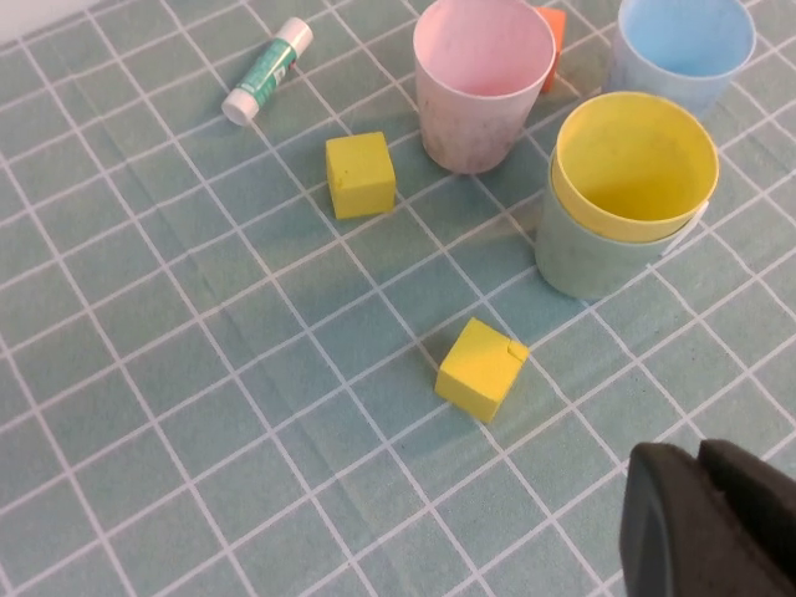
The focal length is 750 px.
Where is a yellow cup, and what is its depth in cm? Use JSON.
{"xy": [634, 163], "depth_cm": 41.6}
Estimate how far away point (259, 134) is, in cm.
48.2
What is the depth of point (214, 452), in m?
0.40
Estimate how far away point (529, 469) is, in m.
0.40
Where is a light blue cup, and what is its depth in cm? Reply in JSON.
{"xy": [684, 42], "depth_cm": 46.1}
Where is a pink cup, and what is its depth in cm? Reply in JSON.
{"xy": [484, 77], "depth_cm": 46.5}
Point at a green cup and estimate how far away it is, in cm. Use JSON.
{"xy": [591, 255], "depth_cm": 38.2}
